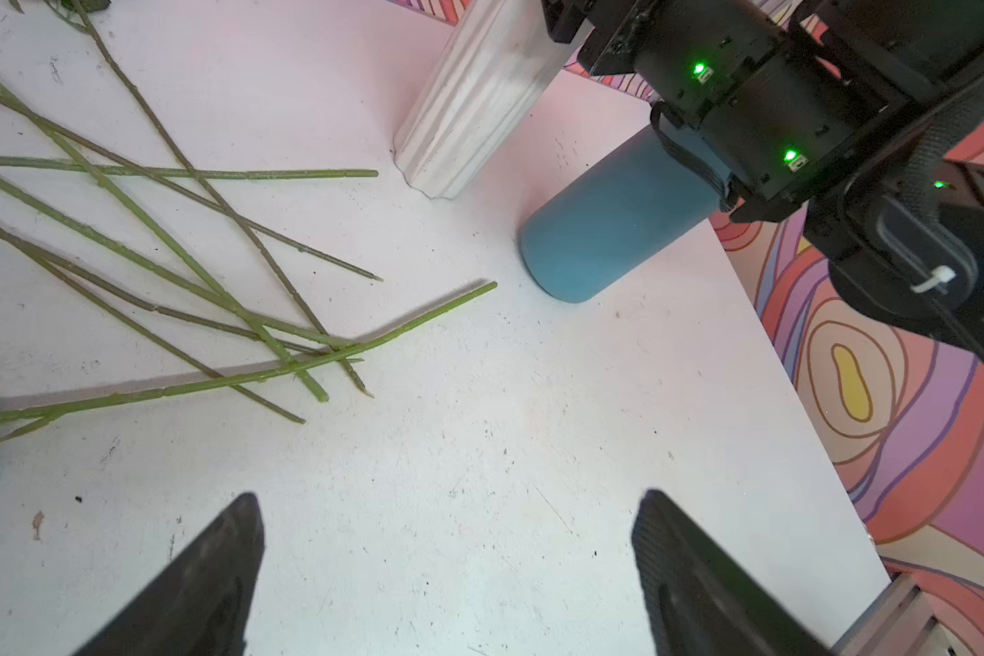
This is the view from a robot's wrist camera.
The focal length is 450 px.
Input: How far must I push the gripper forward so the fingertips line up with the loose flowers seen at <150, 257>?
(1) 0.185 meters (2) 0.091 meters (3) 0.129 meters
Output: 1
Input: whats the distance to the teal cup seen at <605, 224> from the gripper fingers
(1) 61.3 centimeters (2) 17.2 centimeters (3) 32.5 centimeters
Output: 3
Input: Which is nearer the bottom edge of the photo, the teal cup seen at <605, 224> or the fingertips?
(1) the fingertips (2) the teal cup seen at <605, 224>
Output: 1
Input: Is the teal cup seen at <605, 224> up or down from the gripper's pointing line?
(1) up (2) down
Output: 2
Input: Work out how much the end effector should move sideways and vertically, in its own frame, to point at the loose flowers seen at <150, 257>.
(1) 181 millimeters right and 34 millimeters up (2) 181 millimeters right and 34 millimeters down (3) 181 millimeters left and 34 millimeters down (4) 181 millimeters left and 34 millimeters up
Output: 3
